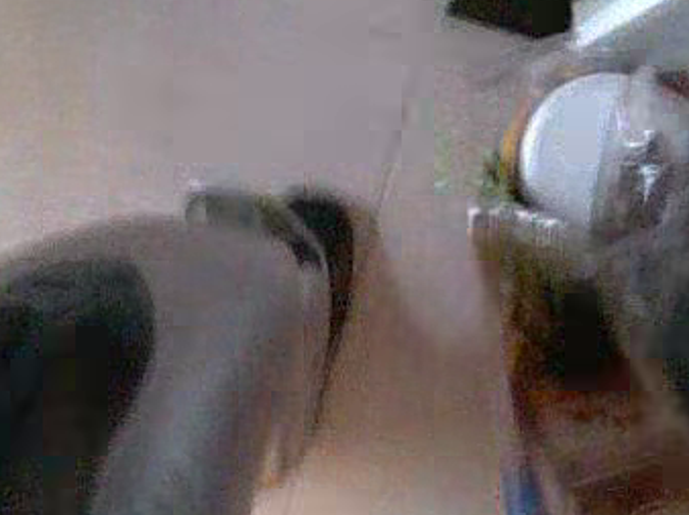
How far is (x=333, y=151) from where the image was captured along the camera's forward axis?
2.068ft

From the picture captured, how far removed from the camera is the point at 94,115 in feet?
2.090

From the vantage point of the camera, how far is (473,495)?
0.658 meters

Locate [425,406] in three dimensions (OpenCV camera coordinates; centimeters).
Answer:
(6.3, 11.6, 65.2)

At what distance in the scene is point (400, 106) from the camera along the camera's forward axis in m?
0.623

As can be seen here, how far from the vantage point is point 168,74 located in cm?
63.0

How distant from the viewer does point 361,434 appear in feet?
2.160

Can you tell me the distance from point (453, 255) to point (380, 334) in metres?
0.085

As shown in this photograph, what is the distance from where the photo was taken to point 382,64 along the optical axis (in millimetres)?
620

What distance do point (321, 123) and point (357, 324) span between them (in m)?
0.159

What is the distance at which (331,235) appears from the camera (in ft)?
2.092

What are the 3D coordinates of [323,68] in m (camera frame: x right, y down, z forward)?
(-0.016, -0.144, 0.622)

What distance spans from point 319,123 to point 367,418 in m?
0.233

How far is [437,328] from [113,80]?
1.030 feet

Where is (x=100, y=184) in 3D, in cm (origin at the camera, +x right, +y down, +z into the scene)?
(-18.8, -5.7, 64.3)

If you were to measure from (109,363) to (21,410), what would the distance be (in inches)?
0.74

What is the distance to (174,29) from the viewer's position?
62.5cm

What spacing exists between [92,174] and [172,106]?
0.081 m
